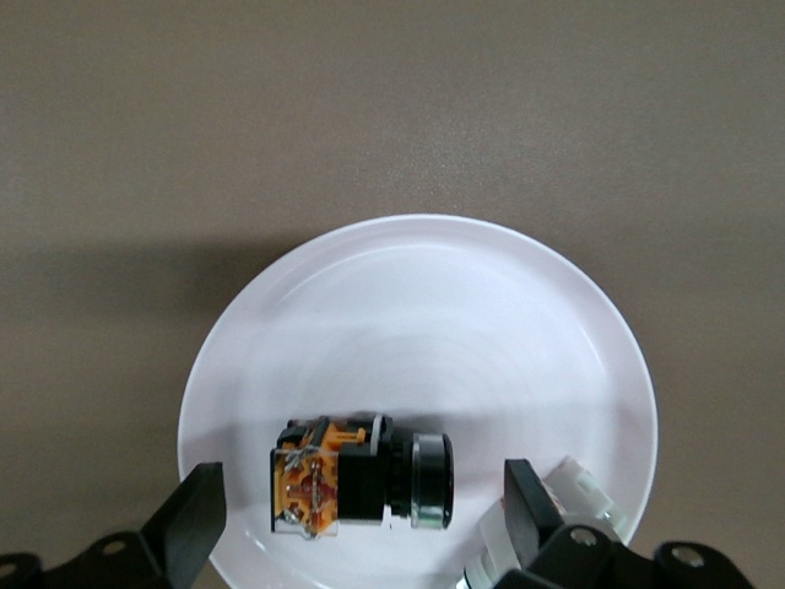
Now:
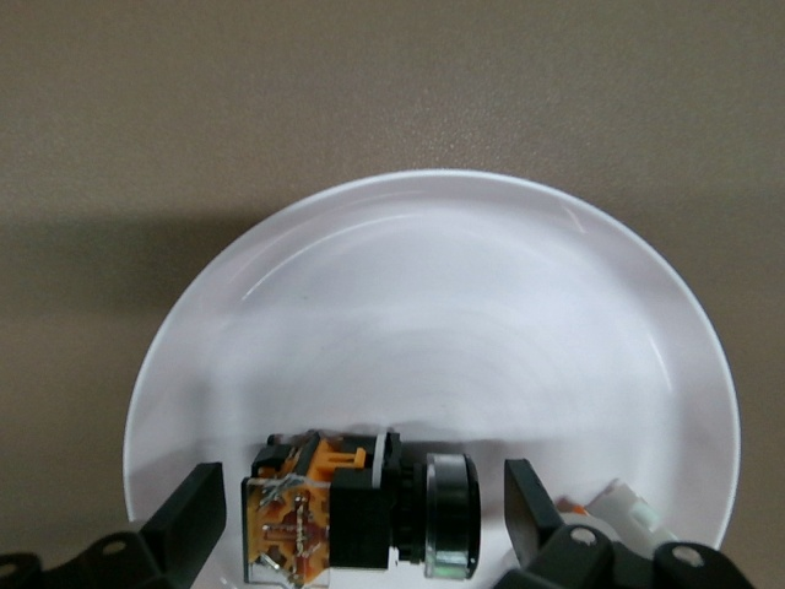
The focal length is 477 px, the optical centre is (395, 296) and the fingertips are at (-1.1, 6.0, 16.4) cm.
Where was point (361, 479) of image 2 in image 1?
[362, 451]
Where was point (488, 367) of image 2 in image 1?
[462, 364]
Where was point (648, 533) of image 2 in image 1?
[588, 495]
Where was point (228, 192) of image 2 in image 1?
[258, 229]
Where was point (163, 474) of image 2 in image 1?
[208, 448]
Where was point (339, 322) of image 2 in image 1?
[344, 329]
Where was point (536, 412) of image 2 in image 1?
[500, 401]
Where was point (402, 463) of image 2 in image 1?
[394, 439]
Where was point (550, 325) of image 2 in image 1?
[511, 332]
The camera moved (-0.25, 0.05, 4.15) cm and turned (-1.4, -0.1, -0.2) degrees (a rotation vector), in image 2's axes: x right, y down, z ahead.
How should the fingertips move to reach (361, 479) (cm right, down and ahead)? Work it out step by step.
In image 1: (362, 451)
Lens distortion: small
Corrected for the turn = (362, 451) rotated by (1.4, 0.1, 0.2) degrees = (363, 438)
Disparity in y = 438 − 479 = -41 px
Pixels from centre = 438 − 296 = 142 px
Depth = (focal length × move down − pixels from centre × move ahead) / disparity = (477 × 0.05 − 142 × 4.15) / (-41) = (23.85 − 589.3) / (-41) = -565.45 / (-41) = 13.8 cm
Right of the camera = (x − centre x) × depth / focal length = (361 − 395) × 13.8 / 477 = -1.0 cm
Down from the camera = (y − centre y) × depth / focal length = (479 − 296) × 13.8 / 477 = 5.3 cm
Offset = (right, down, depth) − fingertips = (-1.0, 5.3, 13.8) − (-1.1, 6.0, 16.4) = (0.1, -0.7, -2.6) cm
Would the fingertips close on that exact spot? yes
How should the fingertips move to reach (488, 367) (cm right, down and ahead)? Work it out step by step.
In image 1: (462, 364)
Lens distortion: small
Corrected for the turn = (462, 364) rotated by (1.4, 0.1, 0.2) degrees = (462, 352)
Disparity in x = 462 − 488 = -26 px
Pixels from centre = 462 − 395 = 67 px
Depth = (focal length × move right − pixels from centre × move ahead) / disparity = (477 × (-0.25) − 67 × 4.15) / (-26) = (-119.25 − 278.05) / (-26) = -397.3 / (-26) = 15.3 cm
Right of the camera = (x − centre x) × depth / focal length = (488 − 395) × 15.3 / 477 = 3.0 cm
Down from the camera = (y − centre y) × depth / focal length = (367 − 296) × 15.3 / 477 = 2.3 cm
Offset = (right, down, depth) − fingertips = (3.0, 2.3, 15.3) − (-1.1, 6.0, 16.4) = (4.1, -3.7, -1.1) cm
Would the fingertips close on that exact spot? no
